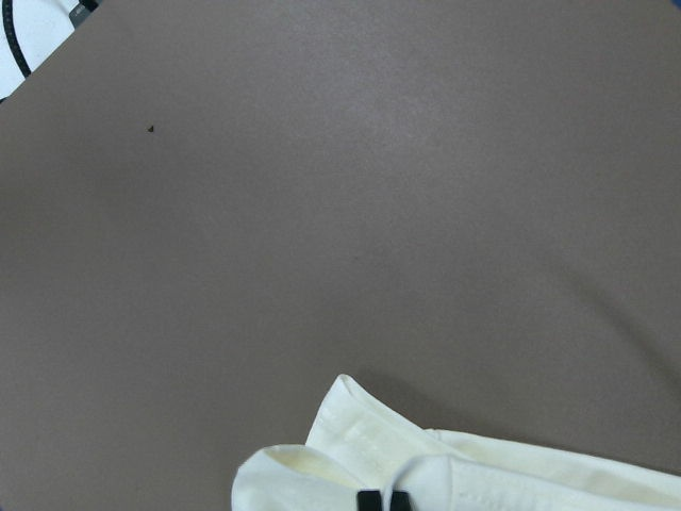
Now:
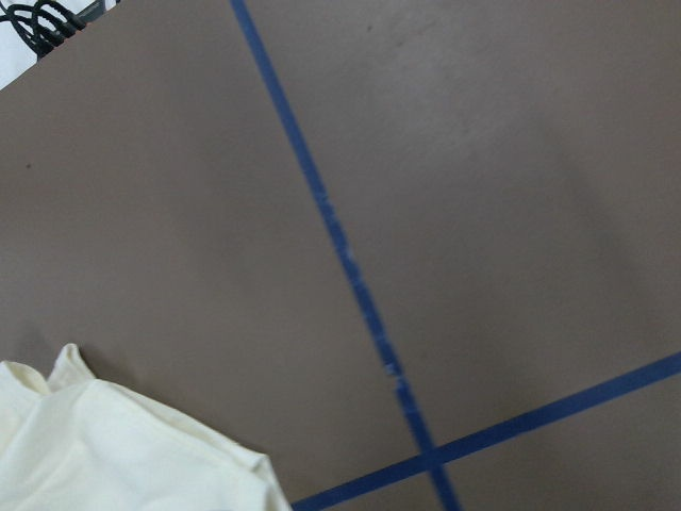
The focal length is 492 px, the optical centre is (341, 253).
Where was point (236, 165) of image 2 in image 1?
[537, 20]
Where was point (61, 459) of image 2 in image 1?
out of view
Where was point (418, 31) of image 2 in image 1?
out of view
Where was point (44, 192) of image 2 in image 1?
[189, 160]
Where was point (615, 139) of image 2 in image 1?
out of view
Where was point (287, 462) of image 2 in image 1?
out of view
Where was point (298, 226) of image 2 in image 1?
out of view
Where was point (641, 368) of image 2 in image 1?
out of view
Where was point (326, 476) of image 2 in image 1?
out of view
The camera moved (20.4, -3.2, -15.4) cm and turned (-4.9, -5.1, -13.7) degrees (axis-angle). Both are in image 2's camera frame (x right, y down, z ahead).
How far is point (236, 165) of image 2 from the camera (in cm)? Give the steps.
Same point in image 1: (537, 20)
Lens distortion: small
Corrected for the turn = (537, 20) rotated by (4.9, 5.1, 13.7) degrees = (660, 19)
Parallax in x = 660 - 236 = 424 px
Pixels from centre = 660 - 341 = 319 px
Depth = (focal length * move right - pixels from centre * move ahead) / parallax = (492 * 20.4 - 319 * (-15.4)) / 424 = (10036.8 - (-4912.6)) / 424 = 14949.4 / 424 = 35.3 cm
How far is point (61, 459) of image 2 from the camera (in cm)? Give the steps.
Same point in image 1: out of view, so can't triangulate
Depth: about 37.0 cm
